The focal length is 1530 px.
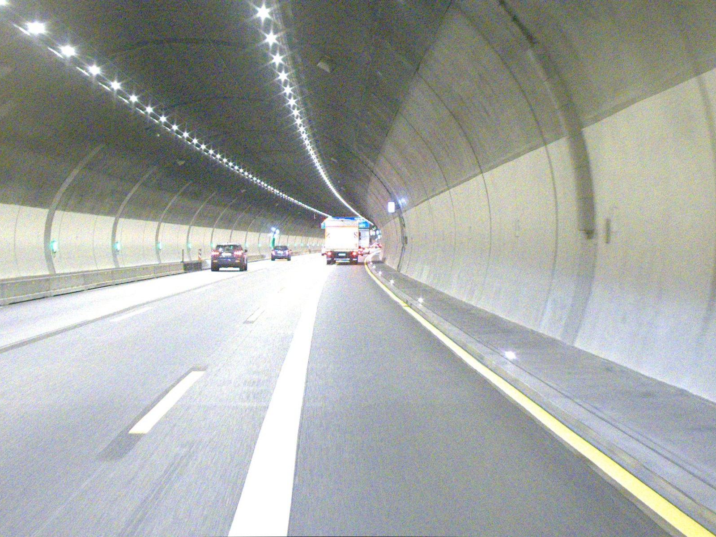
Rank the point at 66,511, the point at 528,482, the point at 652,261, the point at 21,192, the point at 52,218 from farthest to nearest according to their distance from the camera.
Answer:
the point at 52,218
the point at 21,192
the point at 652,261
the point at 528,482
the point at 66,511

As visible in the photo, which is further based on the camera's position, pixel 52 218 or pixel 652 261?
pixel 52 218

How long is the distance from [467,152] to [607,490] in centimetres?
2896

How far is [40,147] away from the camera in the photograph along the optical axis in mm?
58620

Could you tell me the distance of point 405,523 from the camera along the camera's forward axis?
8.51 metres

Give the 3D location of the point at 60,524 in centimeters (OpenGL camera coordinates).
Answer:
(-163, -139, -838)

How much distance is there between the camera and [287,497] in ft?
30.5

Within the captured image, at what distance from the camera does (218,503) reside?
29.8ft

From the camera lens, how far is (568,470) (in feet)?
34.5

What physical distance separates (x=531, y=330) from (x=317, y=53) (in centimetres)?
2407

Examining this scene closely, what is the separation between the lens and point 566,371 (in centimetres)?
1731

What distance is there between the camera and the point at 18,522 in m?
8.33

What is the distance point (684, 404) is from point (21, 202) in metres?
50.5

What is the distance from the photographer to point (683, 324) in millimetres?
15785

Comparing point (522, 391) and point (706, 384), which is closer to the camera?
point (706, 384)

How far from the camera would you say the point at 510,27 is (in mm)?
22806

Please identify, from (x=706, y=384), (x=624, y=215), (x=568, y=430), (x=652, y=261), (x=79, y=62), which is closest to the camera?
(x=568, y=430)

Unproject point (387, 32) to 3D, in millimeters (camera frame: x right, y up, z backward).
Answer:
(649, 5215, -34120)

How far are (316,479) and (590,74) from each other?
1075 centimetres

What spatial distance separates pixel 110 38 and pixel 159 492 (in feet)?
130

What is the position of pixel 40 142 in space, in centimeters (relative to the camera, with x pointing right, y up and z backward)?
(-1201, 473, -5784)

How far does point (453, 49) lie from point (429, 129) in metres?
15.0

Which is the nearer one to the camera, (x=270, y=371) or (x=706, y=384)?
(x=706, y=384)
